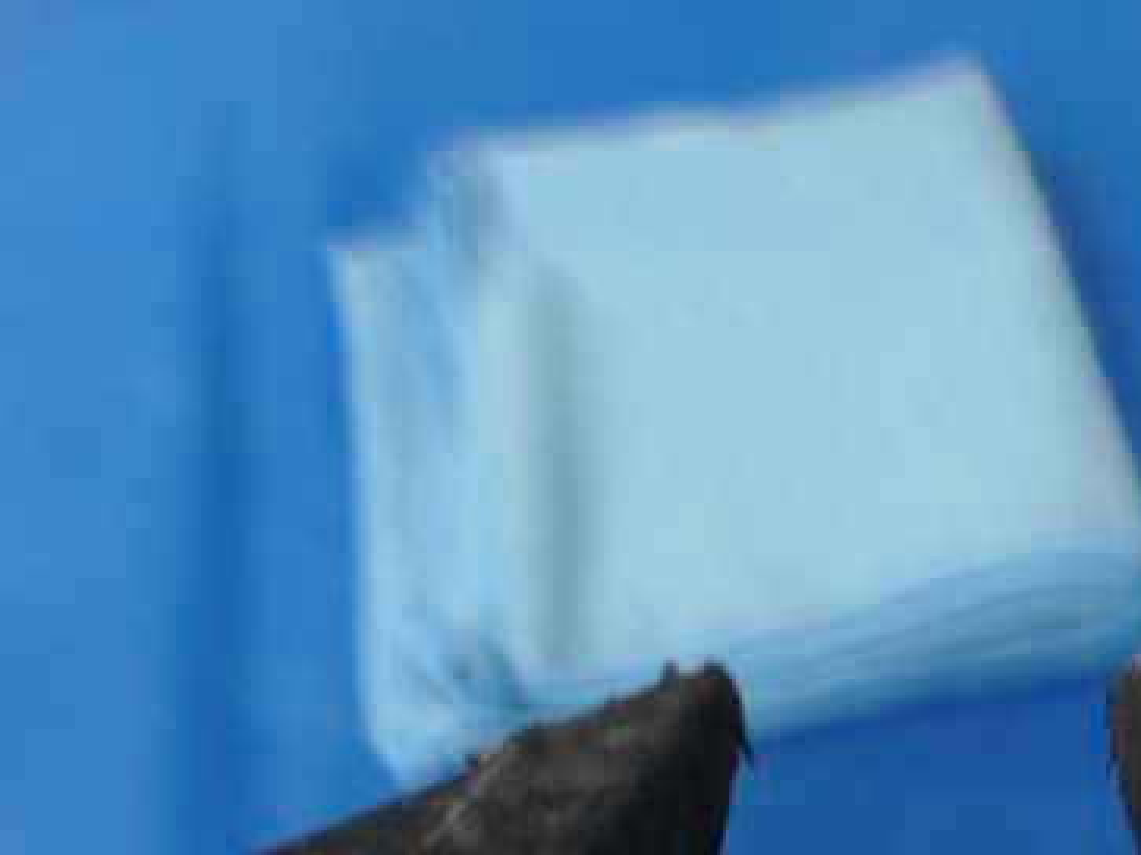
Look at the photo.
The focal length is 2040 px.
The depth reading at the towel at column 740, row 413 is 40.4 centimeters.
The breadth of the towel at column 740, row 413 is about 14.9 centimeters.
